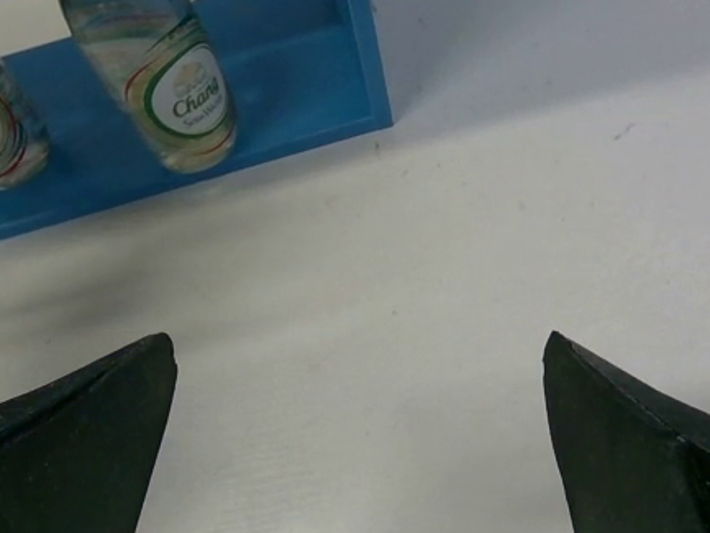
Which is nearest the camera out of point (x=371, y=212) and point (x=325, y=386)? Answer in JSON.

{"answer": "point (x=325, y=386)"}

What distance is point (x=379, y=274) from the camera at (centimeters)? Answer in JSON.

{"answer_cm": 35.6}

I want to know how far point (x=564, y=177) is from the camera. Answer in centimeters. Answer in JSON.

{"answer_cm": 37.1}

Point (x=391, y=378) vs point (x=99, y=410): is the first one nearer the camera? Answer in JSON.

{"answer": false}

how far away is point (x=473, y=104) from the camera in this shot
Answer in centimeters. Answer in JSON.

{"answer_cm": 42.0}

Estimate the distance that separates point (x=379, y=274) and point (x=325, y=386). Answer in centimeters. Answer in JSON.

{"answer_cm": 7.0}

